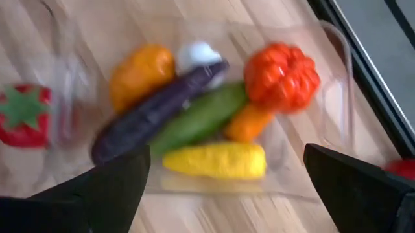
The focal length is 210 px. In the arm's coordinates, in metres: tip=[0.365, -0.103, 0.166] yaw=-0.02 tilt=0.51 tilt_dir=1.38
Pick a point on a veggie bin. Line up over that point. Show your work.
Veggie bin: pixel (337, 97)
Where the gripper would land: (210, 150)
Gap right in the image: about 0.195 m
Gap up in the image: about 0.078 m
Image right, in the arm's axes = (cos(yaw), sin(yaw)) = (cos(-0.02), sin(-0.02)) = (1.000, -0.020)
Image up, in the arm's axes = (-sin(yaw), cos(yaw)) = (0.020, 1.000)
Move = gap right * image right + gap up * image up = 0.195 * (1.000, -0.020) + 0.078 * (0.020, 1.000) = (0.197, 0.074) m
Goal = tip + move = (0.365, -0.103) + (0.197, 0.074) = (0.562, -0.029) m
Distance to move = sqrt(0.197^2 + 0.074^2) = 0.210 m
Lined up before moving (within 0.02 m)? 0.210 >= 0.02, so no
